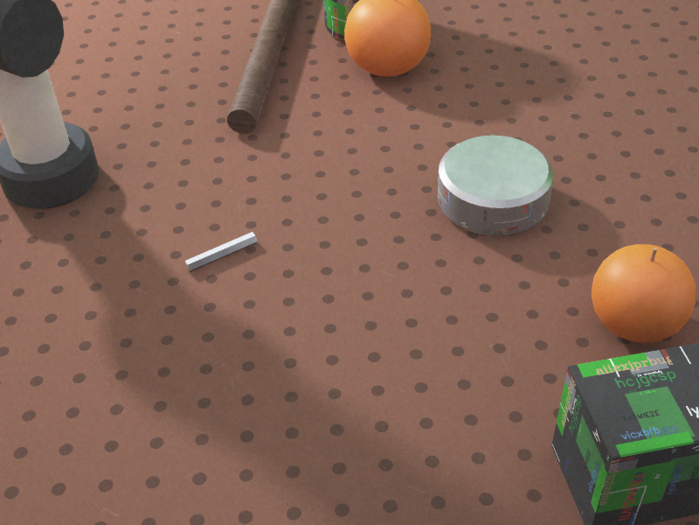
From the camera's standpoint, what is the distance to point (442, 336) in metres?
0.617

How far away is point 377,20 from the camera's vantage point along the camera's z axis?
78.9cm

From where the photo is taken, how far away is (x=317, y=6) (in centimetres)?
93.5

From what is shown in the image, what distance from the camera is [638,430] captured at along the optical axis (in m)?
0.467

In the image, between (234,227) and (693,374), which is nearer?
(693,374)

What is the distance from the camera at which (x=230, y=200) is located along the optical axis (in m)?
0.724

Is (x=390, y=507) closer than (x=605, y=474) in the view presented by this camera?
No

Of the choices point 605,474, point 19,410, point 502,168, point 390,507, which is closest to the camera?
point 605,474

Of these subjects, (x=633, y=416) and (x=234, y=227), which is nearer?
(x=633, y=416)

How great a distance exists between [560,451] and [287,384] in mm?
175

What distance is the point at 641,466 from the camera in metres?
0.467

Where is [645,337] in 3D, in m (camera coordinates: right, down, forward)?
(0.186, 0.047, 0.581)

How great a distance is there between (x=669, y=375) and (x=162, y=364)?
1.038 ft

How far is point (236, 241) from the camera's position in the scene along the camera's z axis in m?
0.677

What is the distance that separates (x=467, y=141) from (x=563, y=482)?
0.284 meters

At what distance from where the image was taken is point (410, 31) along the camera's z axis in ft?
2.600

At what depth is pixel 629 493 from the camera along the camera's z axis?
0.484 metres

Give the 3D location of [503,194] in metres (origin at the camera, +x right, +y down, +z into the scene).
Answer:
(0.111, -0.049, 0.664)

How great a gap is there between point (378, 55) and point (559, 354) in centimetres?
32.9

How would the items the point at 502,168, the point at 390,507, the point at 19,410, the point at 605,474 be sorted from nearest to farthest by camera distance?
the point at 605,474 < the point at 390,507 < the point at 19,410 < the point at 502,168

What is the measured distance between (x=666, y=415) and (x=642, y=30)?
0.521 meters

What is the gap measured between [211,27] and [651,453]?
0.628 meters

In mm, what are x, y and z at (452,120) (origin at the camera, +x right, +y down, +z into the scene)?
(88, -122, 789)
